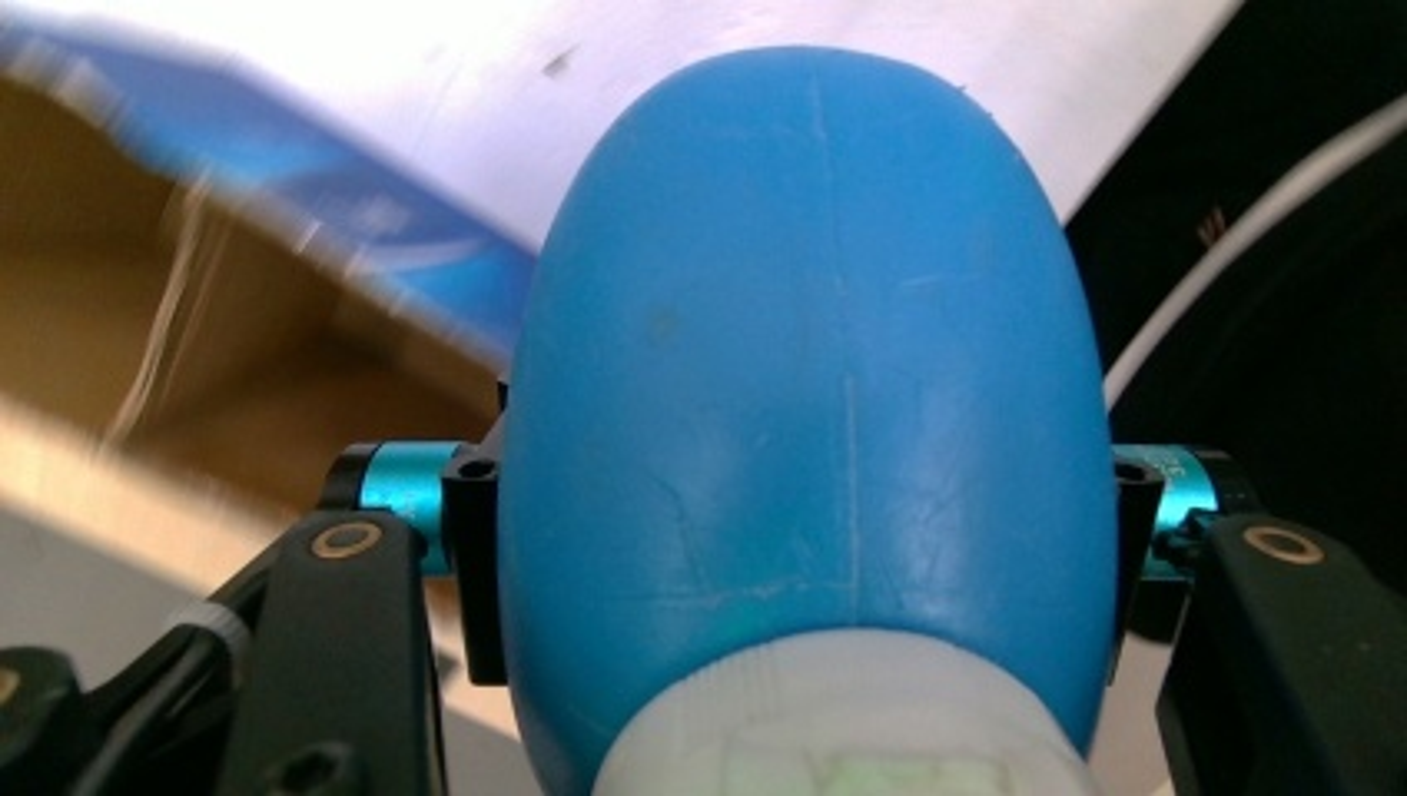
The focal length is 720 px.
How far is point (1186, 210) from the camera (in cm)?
42.9
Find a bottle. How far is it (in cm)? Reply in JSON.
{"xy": [814, 333], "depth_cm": 6.7}
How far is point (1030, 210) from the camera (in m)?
0.077
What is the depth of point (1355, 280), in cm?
38.6
